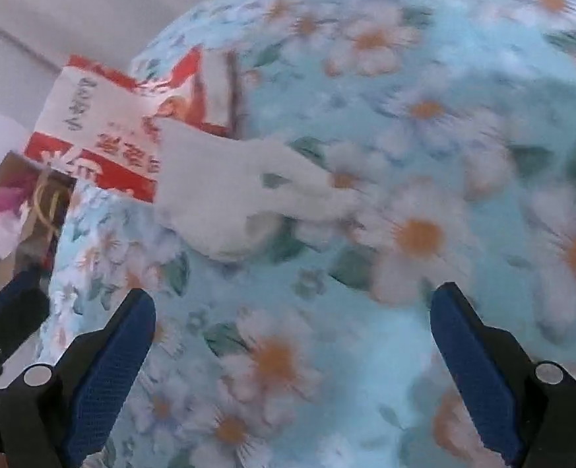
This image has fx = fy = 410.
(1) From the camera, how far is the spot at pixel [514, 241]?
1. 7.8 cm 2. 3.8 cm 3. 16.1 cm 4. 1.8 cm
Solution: 3.
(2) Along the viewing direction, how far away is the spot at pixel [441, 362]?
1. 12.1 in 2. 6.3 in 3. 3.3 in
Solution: 2.
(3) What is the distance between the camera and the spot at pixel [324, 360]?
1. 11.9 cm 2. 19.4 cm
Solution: 2.
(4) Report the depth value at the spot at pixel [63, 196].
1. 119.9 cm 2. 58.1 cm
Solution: 1.
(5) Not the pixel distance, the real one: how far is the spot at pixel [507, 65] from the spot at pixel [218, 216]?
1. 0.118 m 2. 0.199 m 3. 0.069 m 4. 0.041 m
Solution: 2.
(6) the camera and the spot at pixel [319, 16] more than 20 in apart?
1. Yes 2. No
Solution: 2.
